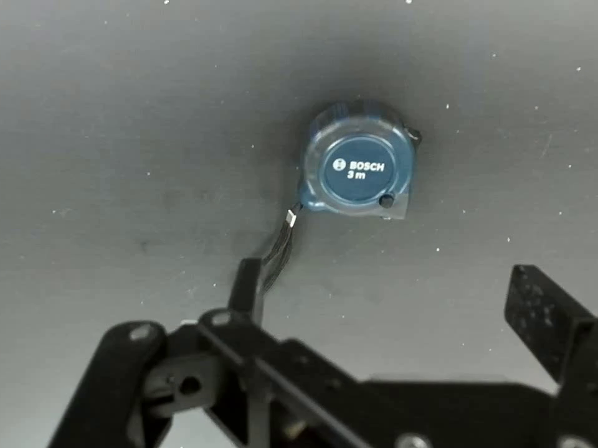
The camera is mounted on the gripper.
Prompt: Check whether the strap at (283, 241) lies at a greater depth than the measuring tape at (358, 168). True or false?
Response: true

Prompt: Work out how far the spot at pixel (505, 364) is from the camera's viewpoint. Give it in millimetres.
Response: 358 millimetres

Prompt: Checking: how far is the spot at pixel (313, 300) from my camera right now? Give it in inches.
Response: 12.9 inches

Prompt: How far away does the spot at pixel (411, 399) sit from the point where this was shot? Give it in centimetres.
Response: 9.0 centimetres

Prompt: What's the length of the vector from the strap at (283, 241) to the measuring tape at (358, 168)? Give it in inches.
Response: 3.3 inches

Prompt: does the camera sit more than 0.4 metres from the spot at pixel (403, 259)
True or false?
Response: false

